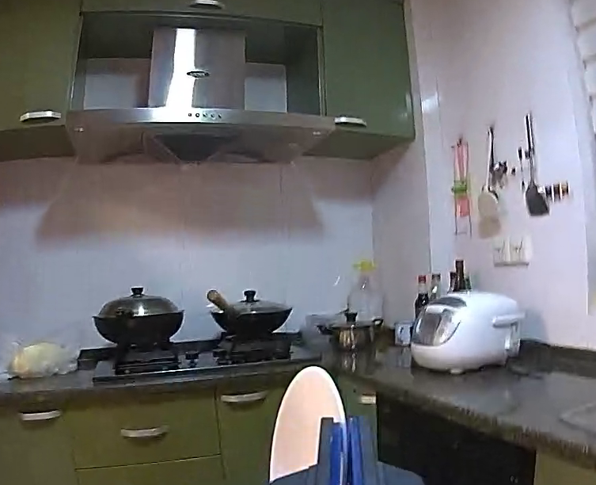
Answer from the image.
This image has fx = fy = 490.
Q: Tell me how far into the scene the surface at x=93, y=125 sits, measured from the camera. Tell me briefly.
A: The depth of the surface at x=93, y=125 is 4.8 feet.
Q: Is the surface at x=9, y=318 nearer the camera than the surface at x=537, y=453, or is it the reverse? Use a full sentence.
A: Between the surface at x=9, y=318 and the surface at x=537, y=453, the one more in the foreground is the surface at x=537, y=453.
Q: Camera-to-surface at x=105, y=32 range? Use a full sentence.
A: The surface at x=105, y=32 lies at roughly 5.6 feet from the camera.
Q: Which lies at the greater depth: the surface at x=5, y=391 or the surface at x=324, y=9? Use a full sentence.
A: Between the surface at x=5, y=391 and the surface at x=324, y=9, the more distant from the lens is the surface at x=324, y=9.
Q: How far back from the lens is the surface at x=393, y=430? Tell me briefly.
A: The camera depth at the surface at x=393, y=430 is 4.0 feet.
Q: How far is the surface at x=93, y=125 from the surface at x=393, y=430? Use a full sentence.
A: The vector from the surface at x=93, y=125 to the surface at x=393, y=430 has a length of 4.3 feet.
